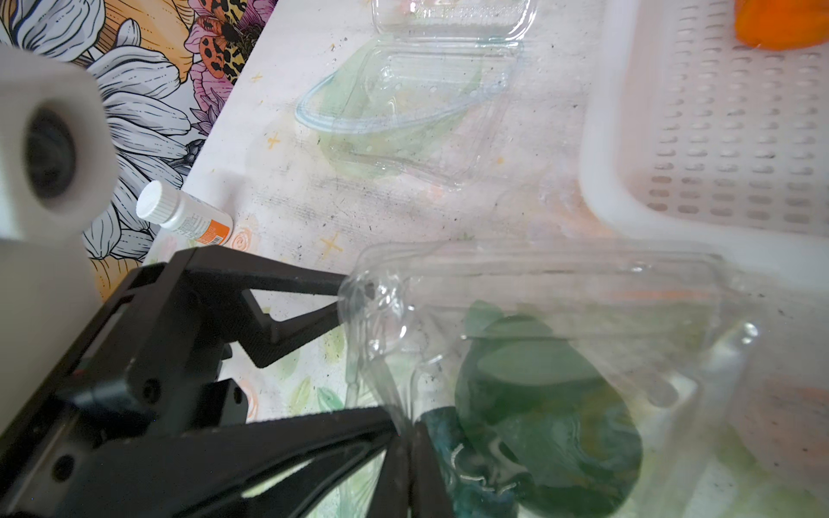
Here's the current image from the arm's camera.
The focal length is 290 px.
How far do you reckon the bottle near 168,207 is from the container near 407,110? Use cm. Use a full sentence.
As the crow flies, the bottle near 168,207 to the container near 407,110 is 26 centimetres.
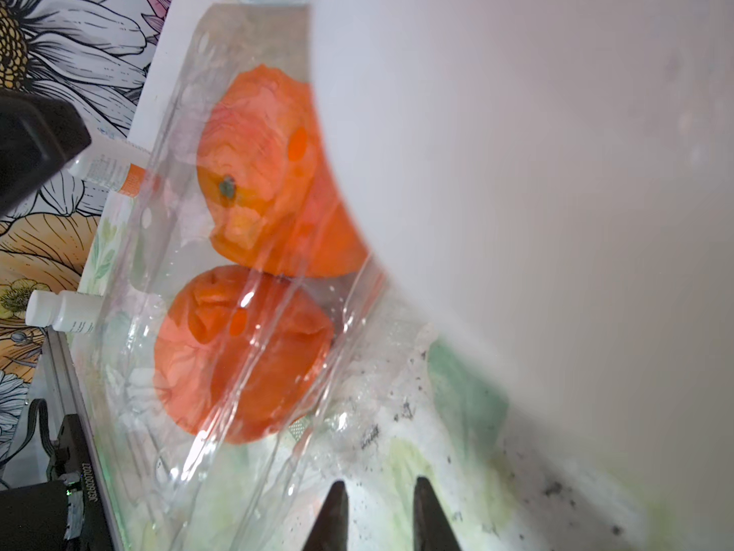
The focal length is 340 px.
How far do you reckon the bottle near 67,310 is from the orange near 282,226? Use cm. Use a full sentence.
As the crow flies, the bottle near 67,310 to the orange near 282,226 is 29 centimetres.
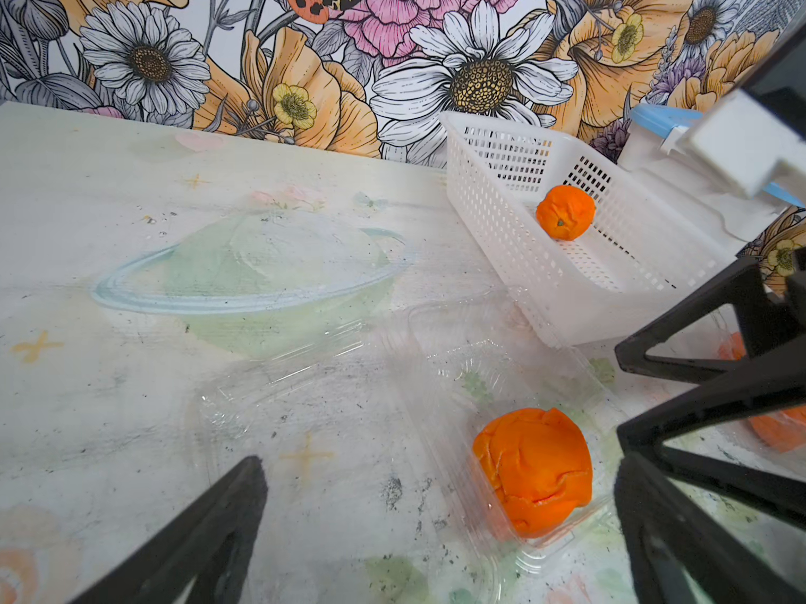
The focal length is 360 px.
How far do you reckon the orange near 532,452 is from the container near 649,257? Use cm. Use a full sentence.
As the crow flies, the orange near 532,452 to the container near 649,257 is 39 centimetres.
